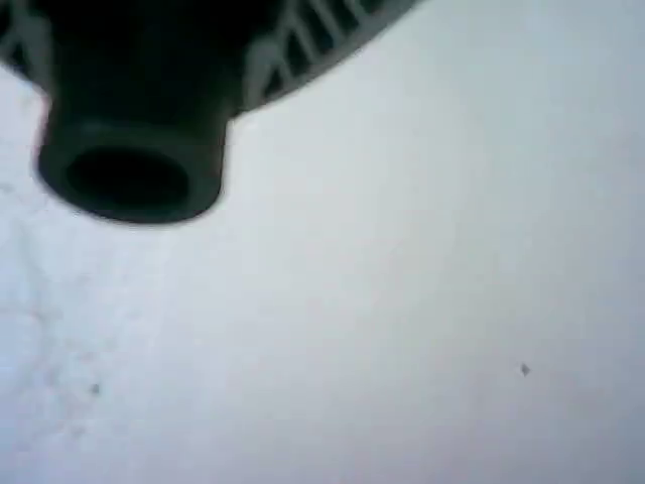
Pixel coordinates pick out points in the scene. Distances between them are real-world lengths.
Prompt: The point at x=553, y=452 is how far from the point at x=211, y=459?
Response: Straight line: 0.205 meters.

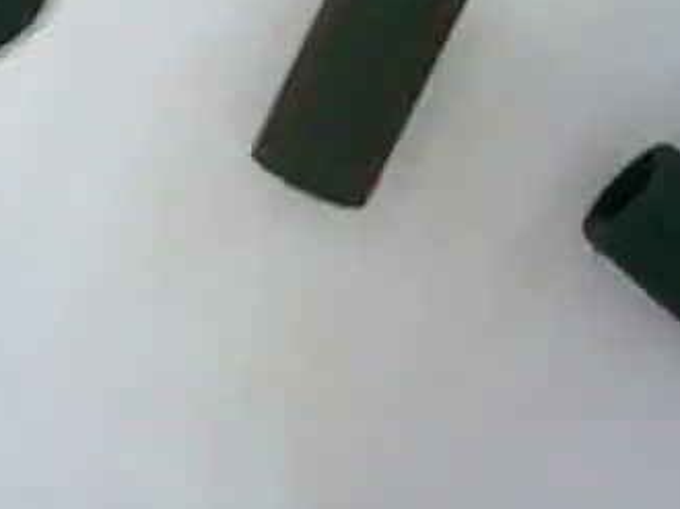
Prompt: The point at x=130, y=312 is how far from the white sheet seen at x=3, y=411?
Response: Straight line: 0.050 meters.

